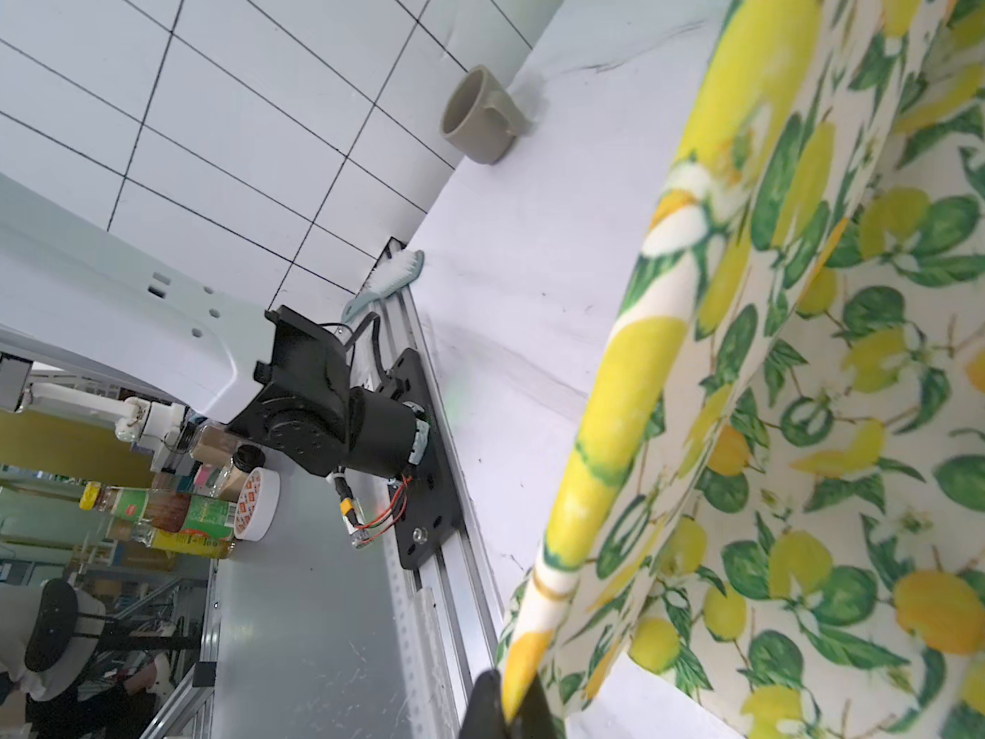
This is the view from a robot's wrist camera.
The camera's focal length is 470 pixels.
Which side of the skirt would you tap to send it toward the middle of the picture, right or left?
right

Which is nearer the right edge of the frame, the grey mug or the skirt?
the skirt

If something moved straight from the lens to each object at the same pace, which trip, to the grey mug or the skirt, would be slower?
the grey mug

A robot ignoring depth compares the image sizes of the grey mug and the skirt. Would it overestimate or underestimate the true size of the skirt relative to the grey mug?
overestimate

